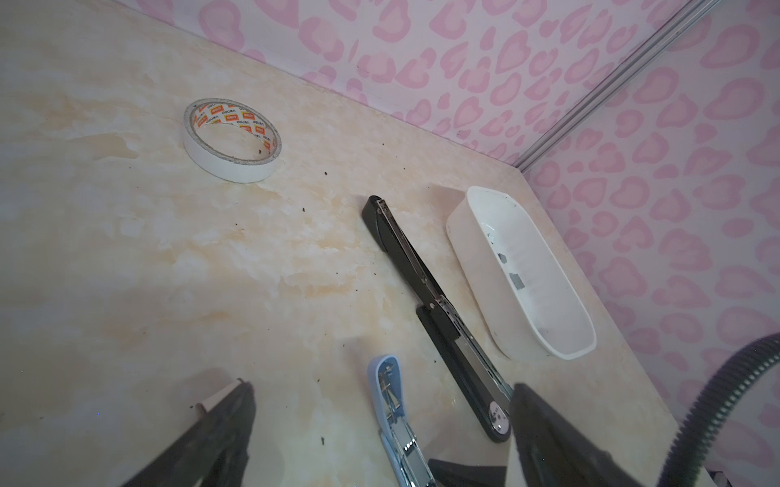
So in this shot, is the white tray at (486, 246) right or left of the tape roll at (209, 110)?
right
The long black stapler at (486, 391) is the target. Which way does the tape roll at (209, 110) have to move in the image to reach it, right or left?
right
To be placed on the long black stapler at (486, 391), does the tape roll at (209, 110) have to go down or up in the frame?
down
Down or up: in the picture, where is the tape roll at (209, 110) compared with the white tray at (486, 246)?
up
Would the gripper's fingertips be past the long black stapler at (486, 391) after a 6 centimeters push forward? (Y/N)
N
